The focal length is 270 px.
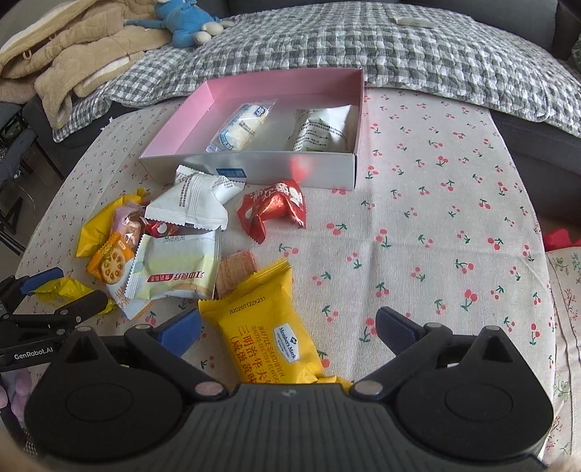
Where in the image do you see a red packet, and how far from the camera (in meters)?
(273, 208), 0.224 meters

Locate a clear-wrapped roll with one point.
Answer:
[241, 125]

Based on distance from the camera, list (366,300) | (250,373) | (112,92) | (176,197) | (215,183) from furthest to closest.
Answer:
1. (112,92)
2. (215,183)
3. (176,197)
4. (366,300)
5. (250,373)

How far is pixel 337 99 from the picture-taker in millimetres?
337

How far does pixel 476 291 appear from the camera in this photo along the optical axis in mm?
178

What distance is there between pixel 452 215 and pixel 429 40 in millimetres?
315

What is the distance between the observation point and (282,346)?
149 millimetres

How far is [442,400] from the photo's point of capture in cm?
4.7

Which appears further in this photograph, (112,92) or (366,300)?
(112,92)

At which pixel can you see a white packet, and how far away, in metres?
[321, 130], 0.241 metres

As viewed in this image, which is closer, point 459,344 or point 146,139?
point 459,344

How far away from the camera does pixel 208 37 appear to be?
1.764 ft

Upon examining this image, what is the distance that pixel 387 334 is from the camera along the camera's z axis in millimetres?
108

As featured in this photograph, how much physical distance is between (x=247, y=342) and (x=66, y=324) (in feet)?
0.464

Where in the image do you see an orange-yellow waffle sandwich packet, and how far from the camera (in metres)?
(268,326), 0.157 metres

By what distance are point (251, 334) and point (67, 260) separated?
0.332 meters

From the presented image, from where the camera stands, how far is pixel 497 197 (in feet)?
0.711

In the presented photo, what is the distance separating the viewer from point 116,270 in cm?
20.7

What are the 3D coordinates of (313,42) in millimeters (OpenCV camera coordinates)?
(41, -334, 348)

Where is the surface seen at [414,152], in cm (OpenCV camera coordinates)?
(14.0, -10.4, 26.4)

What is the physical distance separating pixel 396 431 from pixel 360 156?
27.2cm

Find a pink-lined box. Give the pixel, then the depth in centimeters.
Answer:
[254,83], 36.0 centimeters

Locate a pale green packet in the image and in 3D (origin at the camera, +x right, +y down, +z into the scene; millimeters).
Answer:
(174, 268), at (-94, 18, 208)
